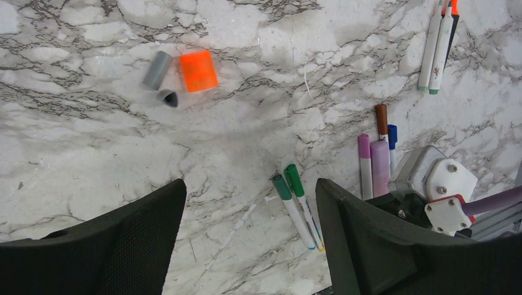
Would 'it's to the left of the blue cap at pixel x=392, y=128' be a correct hint for locating the orange cap at pixel x=196, y=62 in this photo? -> yes
Compared with the blue cap at pixel x=392, y=128, which side edge of the frame is the orange cap at pixel x=196, y=62 farther from, right or left? -> right
Suppose the orange cap at pixel x=196, y=62 were placed in the lilac cap at pixel x=365, y=153's spot. Would it appear smaller in the camera image than it does now? -> yes
Would the orange cap at pixel x=196, y=62 need a longer hook than the blue cap at pixel x=392, y=128 to pull it in to the camera? -> no
